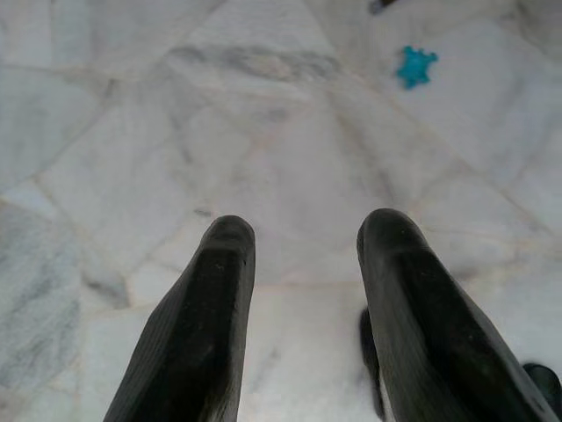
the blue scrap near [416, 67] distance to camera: 761 mm
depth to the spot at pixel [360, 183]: 700 mm
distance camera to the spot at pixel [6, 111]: 841 mm
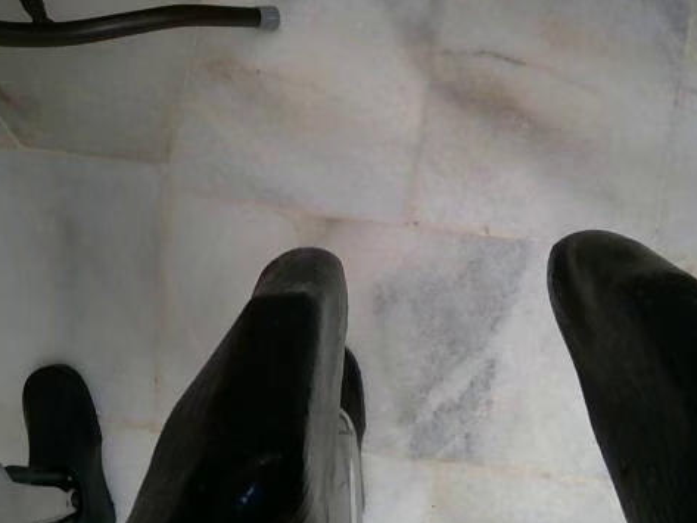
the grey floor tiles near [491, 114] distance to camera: 665 mm
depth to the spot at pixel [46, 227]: 679 mm
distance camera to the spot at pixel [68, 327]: 671 mm
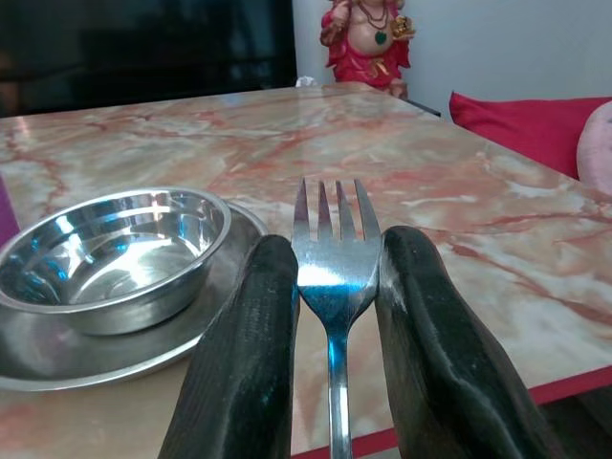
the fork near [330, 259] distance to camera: 105 mm
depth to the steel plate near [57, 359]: 207 mm
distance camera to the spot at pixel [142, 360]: 216 mm
